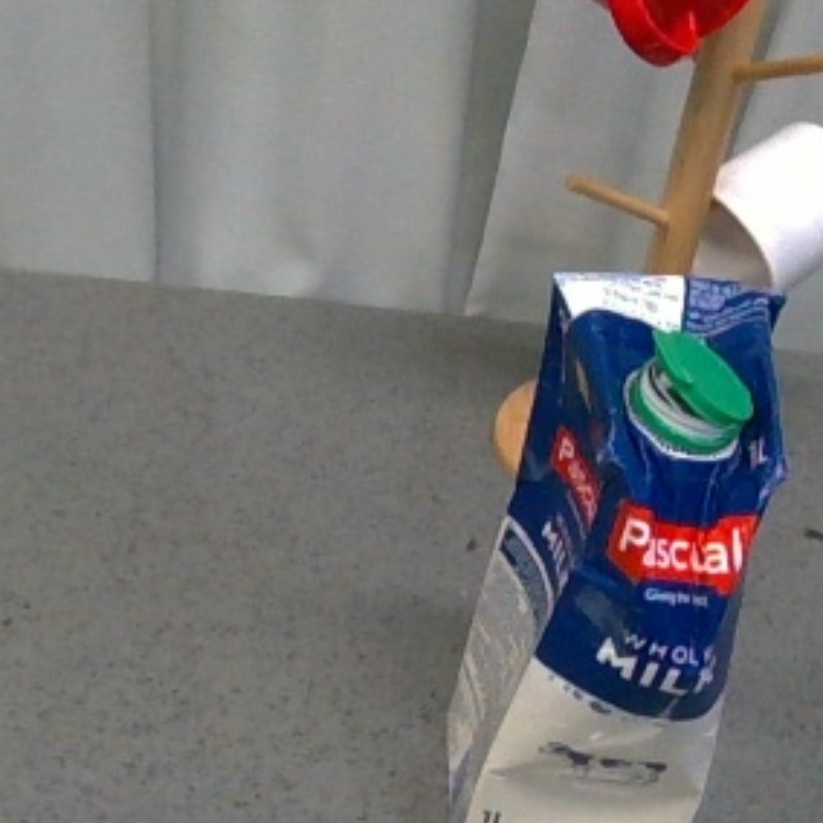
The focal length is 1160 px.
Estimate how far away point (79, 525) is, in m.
0.539
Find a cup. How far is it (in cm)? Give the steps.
Pixel: (792, 198)
Opposite edges: (734, 160), (816, 264)
Apparent span = √((816 - 734)² + (264 - 160)²) = 132 px
Actual span ≈ 6.1 cm
Distance = focal length · actual span / apparent span = 1160 · 6.1 / 132 = 53.6 cm
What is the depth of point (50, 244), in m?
0.735
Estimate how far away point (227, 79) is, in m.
0.667
